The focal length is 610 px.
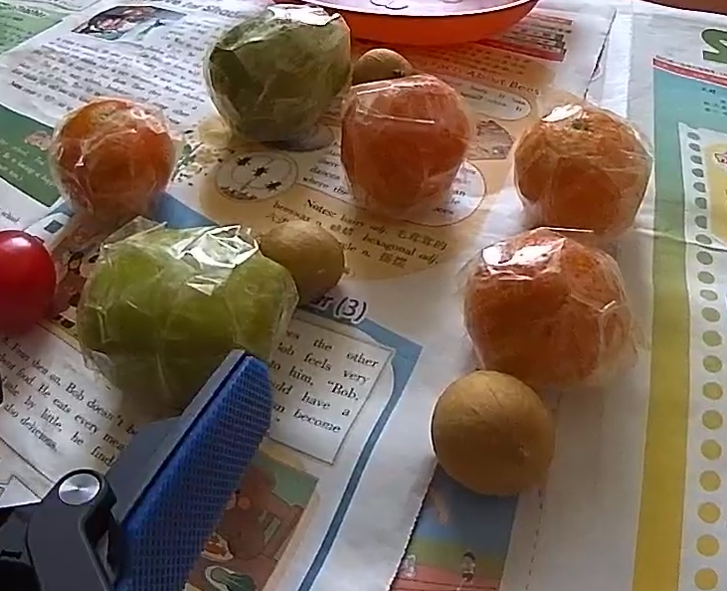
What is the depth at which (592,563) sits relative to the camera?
0.119 meters

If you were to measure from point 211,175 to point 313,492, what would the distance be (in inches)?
4.55

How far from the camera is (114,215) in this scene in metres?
0.180

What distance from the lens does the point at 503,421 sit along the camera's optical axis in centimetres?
11.9

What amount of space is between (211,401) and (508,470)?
60mm

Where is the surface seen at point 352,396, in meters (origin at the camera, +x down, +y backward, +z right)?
(0.025, -0.150, -0.003)

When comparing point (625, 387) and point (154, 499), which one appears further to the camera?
point (625, 387)

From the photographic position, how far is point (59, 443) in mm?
142

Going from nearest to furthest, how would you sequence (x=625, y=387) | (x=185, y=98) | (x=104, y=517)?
(x=104, y=517)
(x=625, y=387)
(x=185, y=98)

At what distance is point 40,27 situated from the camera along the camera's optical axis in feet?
0.956

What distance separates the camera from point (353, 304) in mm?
168

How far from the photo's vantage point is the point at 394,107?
16.3 cm

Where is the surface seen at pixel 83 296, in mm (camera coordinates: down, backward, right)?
(3, -131, -66)

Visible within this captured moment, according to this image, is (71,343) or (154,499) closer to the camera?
(154,499)

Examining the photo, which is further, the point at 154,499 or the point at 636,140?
the point at 636,140

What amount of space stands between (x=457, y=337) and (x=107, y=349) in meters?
0.087

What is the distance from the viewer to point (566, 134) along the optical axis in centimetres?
15.7

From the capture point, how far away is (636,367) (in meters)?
0.148

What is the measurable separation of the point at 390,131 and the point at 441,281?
44 millimetres

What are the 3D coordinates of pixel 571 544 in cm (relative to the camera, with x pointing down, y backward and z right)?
(5.7, -12.2, 4.2)

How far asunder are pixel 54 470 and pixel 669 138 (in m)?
0.235

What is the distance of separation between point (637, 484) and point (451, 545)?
1.81 inches

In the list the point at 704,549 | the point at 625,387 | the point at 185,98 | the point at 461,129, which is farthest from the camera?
the point at 185,98
